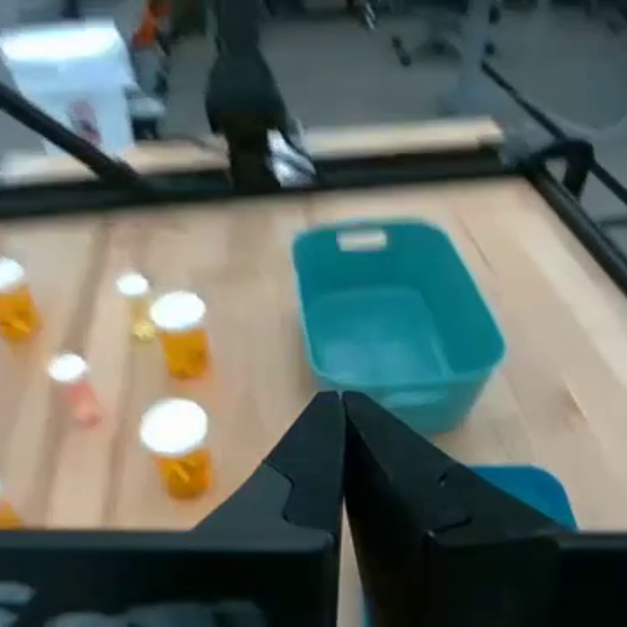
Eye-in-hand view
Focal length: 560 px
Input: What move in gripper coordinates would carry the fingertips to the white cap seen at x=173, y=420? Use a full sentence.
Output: In the end effector's own frame, reaching the white cap seen at x=173, y=420 takes a move of 3.4 in to the left, 5.8 in down and 9.4 in forward.
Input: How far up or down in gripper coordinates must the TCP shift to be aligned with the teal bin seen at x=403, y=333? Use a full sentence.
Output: The up/down offset of the teal bin seen at x=403, y=333 from the tool axis, in the gripper's frame, is 5.7 in down.
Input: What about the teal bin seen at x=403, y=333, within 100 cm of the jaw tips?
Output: yes
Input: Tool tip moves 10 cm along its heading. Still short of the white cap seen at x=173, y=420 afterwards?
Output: yes
